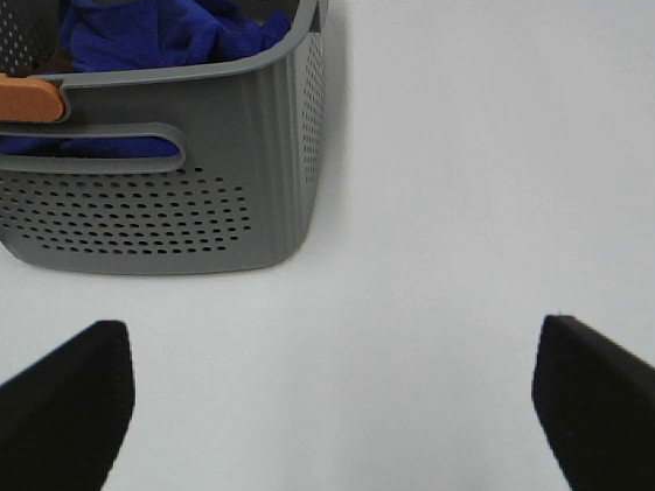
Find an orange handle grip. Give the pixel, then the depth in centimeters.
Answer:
[9,96], 28.1 centimeters

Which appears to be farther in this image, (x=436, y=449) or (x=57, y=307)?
(x=57, y=307)

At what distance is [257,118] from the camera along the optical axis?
0.309 m

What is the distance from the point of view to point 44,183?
1.135ft

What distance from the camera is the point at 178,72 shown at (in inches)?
10.95

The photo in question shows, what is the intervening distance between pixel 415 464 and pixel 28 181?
0.283 metres

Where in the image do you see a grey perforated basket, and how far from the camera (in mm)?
[196,174], 338 mm

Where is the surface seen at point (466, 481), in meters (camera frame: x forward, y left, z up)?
(0.341, -0.079, -0.134)

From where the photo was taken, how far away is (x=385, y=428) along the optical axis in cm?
36.0

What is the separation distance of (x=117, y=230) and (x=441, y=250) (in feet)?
0.765

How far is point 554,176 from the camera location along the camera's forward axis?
48.3 cm

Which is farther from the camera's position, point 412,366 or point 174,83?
point 412,366

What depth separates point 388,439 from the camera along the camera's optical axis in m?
0.356

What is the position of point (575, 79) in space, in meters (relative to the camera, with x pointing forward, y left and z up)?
(0.562, -0.245, 0.164)

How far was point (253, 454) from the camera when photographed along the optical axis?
0.354m

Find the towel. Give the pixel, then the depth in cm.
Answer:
(160, 30), 43.4 cm

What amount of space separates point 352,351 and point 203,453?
11.0 cm

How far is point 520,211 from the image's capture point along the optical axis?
1.513 feet

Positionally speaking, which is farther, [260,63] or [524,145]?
[524,145]
